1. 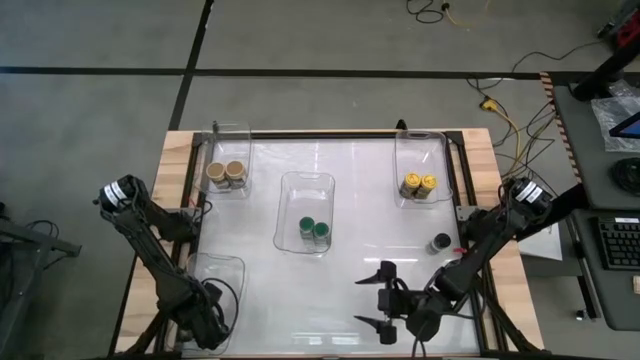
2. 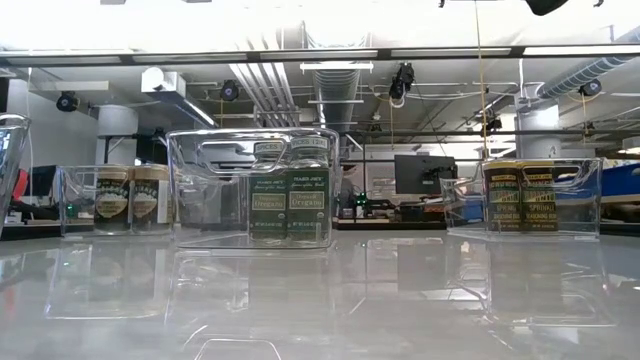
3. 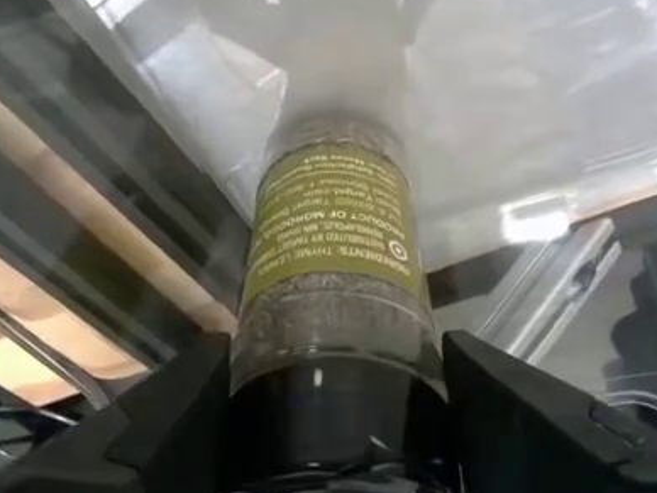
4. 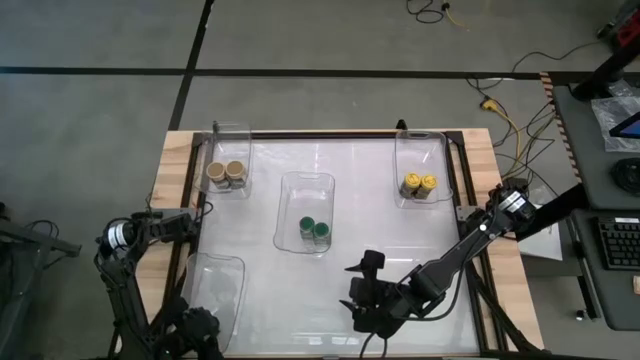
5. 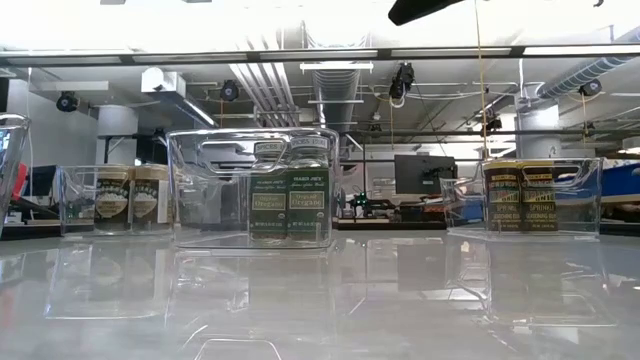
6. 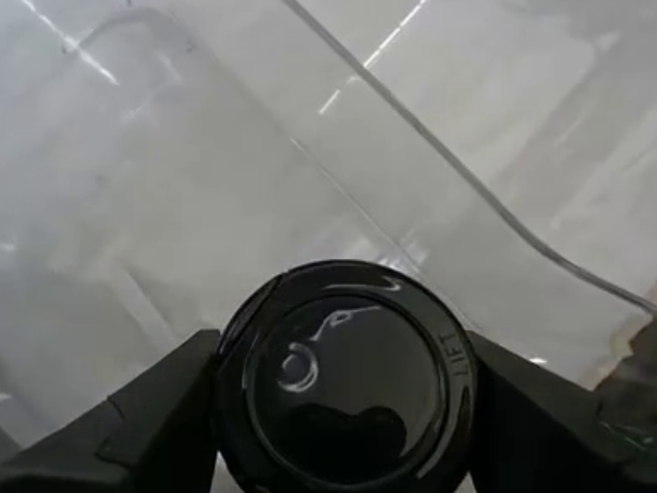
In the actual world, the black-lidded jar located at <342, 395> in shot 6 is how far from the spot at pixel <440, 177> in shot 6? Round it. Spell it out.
Fifteen centimetres
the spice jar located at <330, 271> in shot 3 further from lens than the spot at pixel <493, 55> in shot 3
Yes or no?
No
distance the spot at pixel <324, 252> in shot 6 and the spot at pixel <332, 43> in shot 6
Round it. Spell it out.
Nine centimetres
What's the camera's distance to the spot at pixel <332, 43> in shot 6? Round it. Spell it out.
Twenty-three centimetres
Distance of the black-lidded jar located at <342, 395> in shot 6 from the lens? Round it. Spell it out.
Eight centimetres
